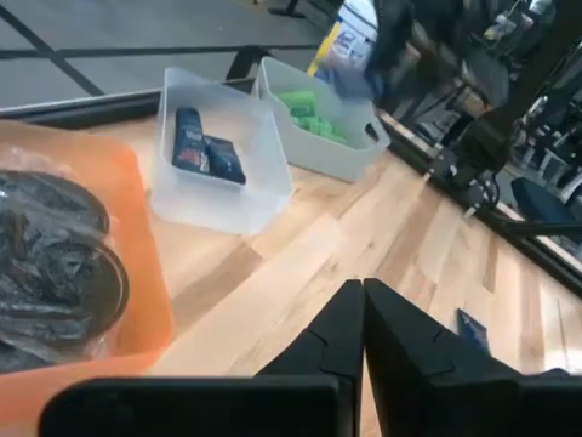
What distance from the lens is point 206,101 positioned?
19.07 inches

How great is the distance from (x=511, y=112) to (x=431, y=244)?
27.3 cm

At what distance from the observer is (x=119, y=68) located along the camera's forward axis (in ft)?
7.452

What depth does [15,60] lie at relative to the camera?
1.888 meters

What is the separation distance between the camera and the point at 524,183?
7.207ft

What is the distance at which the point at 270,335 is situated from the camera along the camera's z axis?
0.334 meters

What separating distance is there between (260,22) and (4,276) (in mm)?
4382

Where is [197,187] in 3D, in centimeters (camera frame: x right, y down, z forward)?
(-8.0, -2.7, 34.8)

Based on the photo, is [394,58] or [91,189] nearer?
[91,189]

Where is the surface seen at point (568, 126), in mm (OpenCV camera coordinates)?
(1556, -517, 2051)

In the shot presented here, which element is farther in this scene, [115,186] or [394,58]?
[394,58]

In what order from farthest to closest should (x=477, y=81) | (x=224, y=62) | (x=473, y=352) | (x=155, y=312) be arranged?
1. (x=224, y=62)
2. (x=477, y=81)
3. (x=155, y=312)
4. (x=473, y=352)

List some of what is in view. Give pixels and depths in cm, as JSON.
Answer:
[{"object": "orange bin", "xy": [123, 231], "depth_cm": 31.2}]

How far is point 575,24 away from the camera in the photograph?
50.7 cm

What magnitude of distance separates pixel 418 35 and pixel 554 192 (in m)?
2.523

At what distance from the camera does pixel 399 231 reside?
563 millimetres

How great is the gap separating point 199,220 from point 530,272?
602 millimetres

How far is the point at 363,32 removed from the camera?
0.620 meters
